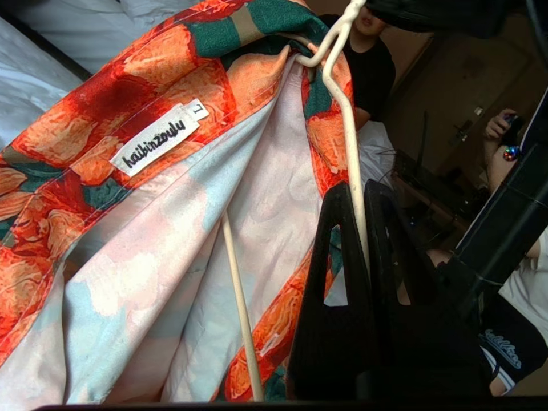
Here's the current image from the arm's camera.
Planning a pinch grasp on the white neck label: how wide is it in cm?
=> 1.5cm
